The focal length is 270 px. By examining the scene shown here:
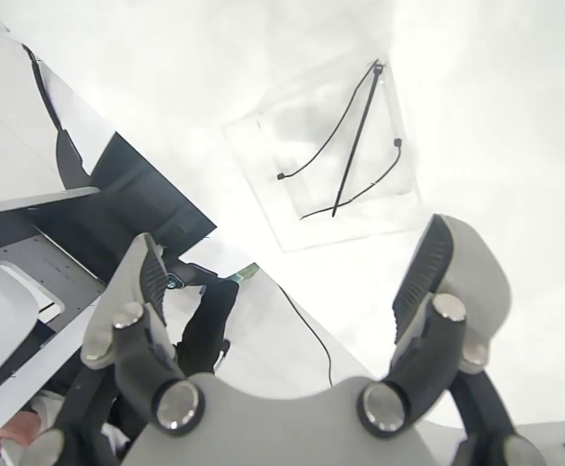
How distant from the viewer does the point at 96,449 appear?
0.229ft

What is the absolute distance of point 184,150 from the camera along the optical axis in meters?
0.219

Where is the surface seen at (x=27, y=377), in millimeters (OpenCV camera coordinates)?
(-286, 160, 319)

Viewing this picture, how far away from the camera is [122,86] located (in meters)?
0.201

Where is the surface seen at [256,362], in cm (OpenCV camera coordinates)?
(-16.3, 80.2, 174.9)

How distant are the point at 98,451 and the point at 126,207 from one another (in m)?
0.655

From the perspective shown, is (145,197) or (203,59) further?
(145,197)

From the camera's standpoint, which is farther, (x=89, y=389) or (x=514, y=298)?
(x=514, y=298)

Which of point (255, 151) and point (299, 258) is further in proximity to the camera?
point (299, 258)

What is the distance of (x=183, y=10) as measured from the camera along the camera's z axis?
16.0 centimetres

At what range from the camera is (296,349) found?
1.547 m

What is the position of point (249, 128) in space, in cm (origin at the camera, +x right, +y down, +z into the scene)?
(-2.4, -7.7, 19.3)

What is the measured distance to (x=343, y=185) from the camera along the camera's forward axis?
0.642ft

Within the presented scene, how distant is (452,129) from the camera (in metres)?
0.155

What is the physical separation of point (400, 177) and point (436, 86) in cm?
5.7

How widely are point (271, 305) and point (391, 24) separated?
4.426 ft

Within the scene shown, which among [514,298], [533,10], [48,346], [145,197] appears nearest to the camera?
[533,10]

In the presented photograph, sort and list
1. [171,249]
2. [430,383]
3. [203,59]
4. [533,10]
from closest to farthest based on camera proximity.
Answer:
[430,383]
[533,10]
[203,59]
[171,249]

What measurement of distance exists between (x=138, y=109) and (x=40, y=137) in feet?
4.349

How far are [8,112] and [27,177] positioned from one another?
12.56 inches

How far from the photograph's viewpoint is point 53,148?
1144mm

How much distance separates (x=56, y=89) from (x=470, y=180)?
1334 millimetres

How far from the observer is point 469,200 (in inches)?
6.91
